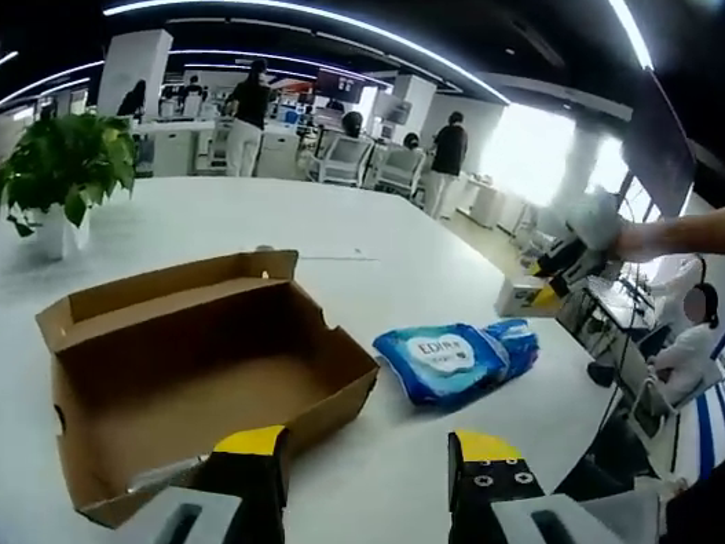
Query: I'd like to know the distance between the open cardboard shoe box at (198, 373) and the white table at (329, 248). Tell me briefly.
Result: Looks like 40.1 centimeters.
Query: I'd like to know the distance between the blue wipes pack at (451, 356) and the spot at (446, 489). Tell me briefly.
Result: Looks like 18.0 centimeters.
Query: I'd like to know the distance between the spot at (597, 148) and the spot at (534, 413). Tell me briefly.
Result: Looks like 431.9 centimeters.
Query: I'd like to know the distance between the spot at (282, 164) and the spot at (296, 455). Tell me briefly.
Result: Looks like 300.9 centimeters.
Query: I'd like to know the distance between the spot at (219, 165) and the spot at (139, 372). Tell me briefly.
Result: Looks like 292.9 centimeters.
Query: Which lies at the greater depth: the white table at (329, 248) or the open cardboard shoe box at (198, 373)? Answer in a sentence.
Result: The white table is the farther one.
